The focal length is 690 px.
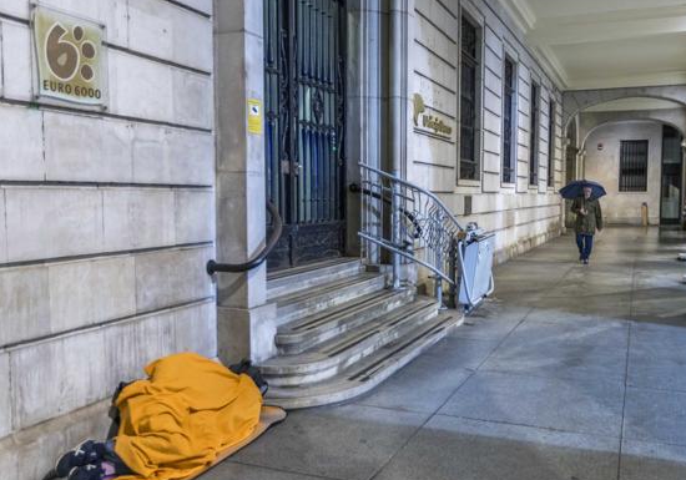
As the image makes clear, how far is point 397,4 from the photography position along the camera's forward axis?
818 centimetres

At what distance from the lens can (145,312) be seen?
4.42 metres

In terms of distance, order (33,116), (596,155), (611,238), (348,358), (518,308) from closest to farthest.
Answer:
(33,116), (348,358), (518,308), (611,238), (596,155)

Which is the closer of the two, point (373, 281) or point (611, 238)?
point (373, 281)

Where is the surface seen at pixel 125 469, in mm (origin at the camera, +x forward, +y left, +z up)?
(3637, 1140, -1203)

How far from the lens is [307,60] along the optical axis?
730 centimetres

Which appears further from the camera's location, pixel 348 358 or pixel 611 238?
pixel 611 238

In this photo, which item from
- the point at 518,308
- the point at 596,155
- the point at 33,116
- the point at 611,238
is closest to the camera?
the point at 33,116

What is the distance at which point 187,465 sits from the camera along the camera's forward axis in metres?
3.73

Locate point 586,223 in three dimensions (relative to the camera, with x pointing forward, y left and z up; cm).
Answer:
(1405, -501, 33)

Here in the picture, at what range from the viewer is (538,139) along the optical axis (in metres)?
19.9

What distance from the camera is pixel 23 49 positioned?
3.57 metres

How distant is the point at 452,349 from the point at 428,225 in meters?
2.11

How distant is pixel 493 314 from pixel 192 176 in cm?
477

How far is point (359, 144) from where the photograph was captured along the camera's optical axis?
8.08 metres

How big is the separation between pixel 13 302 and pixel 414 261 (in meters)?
4.86

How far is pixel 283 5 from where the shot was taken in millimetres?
6861

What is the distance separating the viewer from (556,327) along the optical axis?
7.61 m

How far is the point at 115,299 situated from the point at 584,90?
2453 centimetres

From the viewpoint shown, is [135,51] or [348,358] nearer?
[135,51]

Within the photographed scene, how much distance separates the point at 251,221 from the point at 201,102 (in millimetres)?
911

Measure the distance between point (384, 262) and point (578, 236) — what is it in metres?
7.53

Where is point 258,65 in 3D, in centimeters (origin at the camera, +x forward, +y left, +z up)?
(519, 63, 130)
